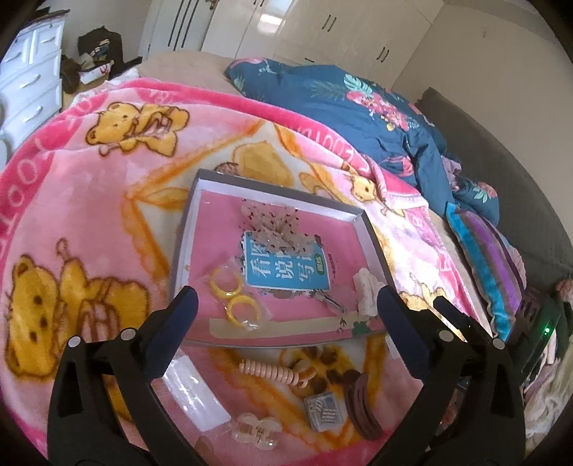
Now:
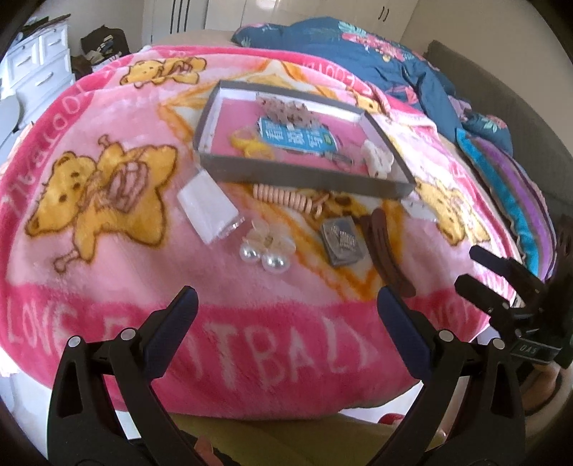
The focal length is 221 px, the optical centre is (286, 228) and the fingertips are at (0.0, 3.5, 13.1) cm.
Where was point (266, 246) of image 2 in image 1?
[257, 436]
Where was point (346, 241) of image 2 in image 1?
[328, 416]
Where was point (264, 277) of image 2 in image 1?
[255, 452]
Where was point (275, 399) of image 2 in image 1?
out of view
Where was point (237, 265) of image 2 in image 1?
[230, 442]
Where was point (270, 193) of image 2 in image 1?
[257, 369]
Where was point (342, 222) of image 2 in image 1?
[327, 399]
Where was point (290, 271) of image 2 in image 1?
[277, 446]
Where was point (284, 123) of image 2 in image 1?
[273, 246]
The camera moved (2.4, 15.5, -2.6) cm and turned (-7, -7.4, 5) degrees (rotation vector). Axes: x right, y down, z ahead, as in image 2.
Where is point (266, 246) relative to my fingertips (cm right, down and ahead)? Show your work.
In image 1: (257, 436)
Lens distortion: too large to triangulate
Depth by eye ≈ 18.1 cm
Right of the camera = (x - centre x) * depth / focal length = (266 - 286) * 18.1 / 221 = -1.6 cm
Down from the camera = (y - centre y) * depth / focal length = (246 - 228) * 18.1 / 221 = 1.5 cm
Offset = (right, down, depth) - fingertips = (-1.6, 1.5, 18.1) - (0.0, 3.5, 13.1) = (-1.6, -2.0, 5.0) cm
If I closed now, would that point be between the fingertips? no
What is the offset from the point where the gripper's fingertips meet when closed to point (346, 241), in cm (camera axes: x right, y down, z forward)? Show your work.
In image 1: (328, 416)
Lens distortion: too large to triangulate
Depth by eye ≈ 20.4 cm
Right of the camera ≈ 5.7 cm
Down from the camera ≈ 1.2 cm
Offset = (right, down, depth) - fingertips = (5.7, 1.2, 20.4) - (0.0, 3.5, 13.1) = (5.7, -2.3, 7.3) cm
If I closed now, would that point be between the fingertips? no
